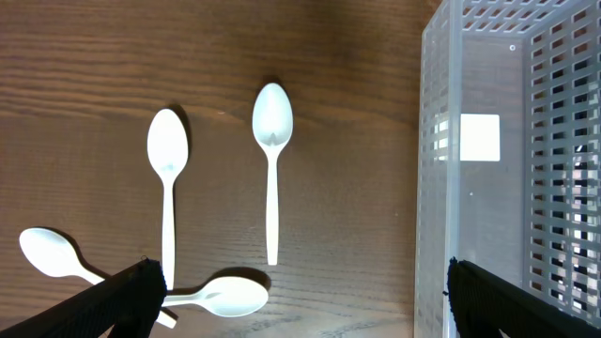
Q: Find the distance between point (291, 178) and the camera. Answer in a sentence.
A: It's roughly 29.1 cm from the lens.
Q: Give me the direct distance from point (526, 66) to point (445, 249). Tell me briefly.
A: Around 21.5 cm.
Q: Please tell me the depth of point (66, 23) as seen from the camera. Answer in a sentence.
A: The camera is 29.2 cm from point (66, 23).
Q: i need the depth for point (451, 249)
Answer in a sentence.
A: That's 20.7 cm.
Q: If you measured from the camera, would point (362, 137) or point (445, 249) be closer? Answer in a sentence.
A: Pretty sure it's point (445, 249).
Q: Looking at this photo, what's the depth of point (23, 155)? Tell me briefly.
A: 28.7 cm.
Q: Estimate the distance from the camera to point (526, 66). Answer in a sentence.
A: It's 29.7 cm away.
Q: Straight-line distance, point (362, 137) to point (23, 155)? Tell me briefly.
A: Around 32.3 cm.
